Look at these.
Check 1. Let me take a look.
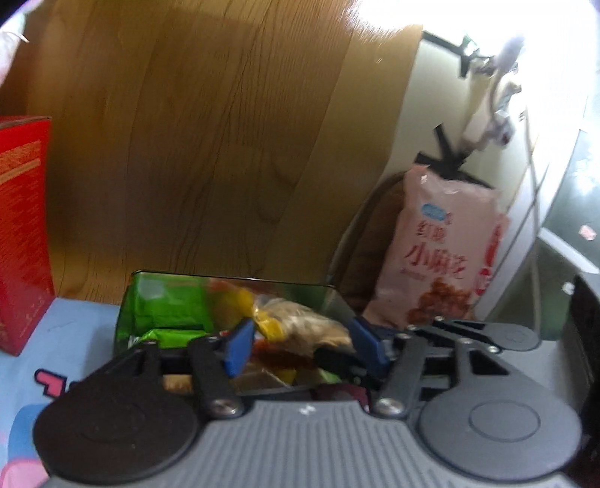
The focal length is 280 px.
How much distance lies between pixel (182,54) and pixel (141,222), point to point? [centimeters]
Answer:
Close to 17.6 centimeters.
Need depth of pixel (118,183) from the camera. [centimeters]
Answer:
Somewhere near 22.7 centimeters.
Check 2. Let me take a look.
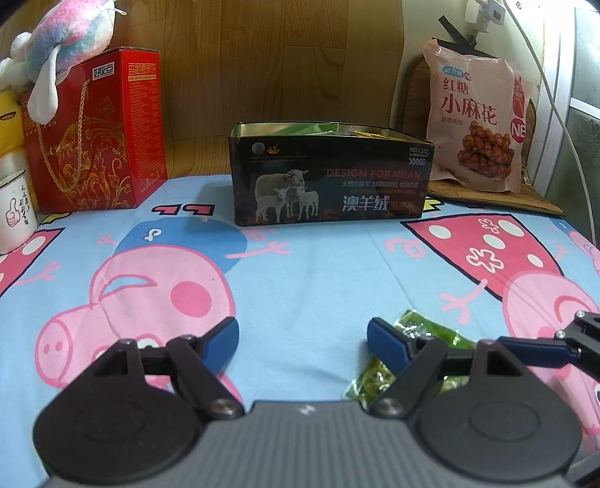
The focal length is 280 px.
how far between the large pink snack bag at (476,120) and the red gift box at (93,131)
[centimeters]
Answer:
Straight line: 52.5 centimeters.
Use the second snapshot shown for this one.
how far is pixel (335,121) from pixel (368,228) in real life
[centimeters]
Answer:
Estimated: 23.6 centimeters.
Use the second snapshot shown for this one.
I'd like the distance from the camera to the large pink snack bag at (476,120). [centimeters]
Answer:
Somewhere near 33.4 centimeters.
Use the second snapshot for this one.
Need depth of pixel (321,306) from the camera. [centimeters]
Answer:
Estimated at 18.0 centimeters.
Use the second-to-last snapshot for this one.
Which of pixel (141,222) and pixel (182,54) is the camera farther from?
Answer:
The more distant is pixel (141,222).
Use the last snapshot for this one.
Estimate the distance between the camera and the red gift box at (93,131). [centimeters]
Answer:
It's 23.2 centimeters away.
